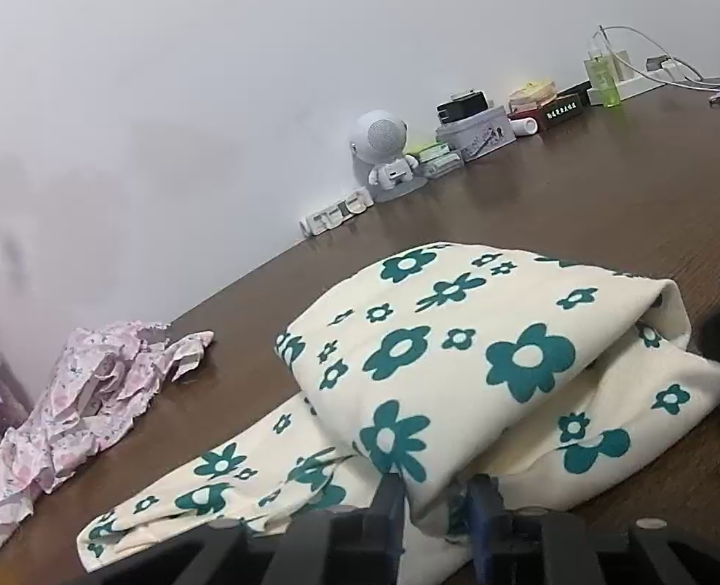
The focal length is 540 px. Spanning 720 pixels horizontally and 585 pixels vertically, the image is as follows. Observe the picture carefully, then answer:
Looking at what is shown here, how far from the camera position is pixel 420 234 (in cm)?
54.3

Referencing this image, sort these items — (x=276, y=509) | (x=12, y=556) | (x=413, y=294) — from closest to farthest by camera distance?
(x=276, y=509)
(x=413, y=294)
(x=12, y=556)

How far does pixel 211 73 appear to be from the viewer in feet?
2.40

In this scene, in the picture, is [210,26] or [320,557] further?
[210,26]

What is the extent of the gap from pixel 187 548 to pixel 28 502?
0.40 m

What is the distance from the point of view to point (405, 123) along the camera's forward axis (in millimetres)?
784

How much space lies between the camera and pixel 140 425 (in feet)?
1.39

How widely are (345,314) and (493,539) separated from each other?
16.7 cm

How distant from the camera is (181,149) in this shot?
0.73 metres

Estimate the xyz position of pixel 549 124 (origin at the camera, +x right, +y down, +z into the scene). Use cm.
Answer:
(29.9, -28.1, 82.0)

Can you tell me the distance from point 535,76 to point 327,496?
922 mm

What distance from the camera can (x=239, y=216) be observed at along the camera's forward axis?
2.550 ft

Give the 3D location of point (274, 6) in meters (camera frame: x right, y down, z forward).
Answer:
(-0.141, -0.438, 0.742)

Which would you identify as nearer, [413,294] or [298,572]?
[298,572]

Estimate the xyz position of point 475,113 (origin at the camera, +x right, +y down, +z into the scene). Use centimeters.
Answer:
(17.6, -29.0, 82.1)

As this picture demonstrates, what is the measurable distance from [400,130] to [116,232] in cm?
43.2

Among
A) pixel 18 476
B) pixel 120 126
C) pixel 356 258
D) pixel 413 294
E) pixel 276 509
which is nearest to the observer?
pixel 276 509

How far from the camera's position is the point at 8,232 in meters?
0.66

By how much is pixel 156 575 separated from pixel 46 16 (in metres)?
0.83

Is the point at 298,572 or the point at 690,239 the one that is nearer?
the point at 298,572

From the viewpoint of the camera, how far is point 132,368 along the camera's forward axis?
1.714 ft

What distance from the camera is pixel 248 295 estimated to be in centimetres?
65.3

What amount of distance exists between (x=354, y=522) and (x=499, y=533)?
0.03 metres
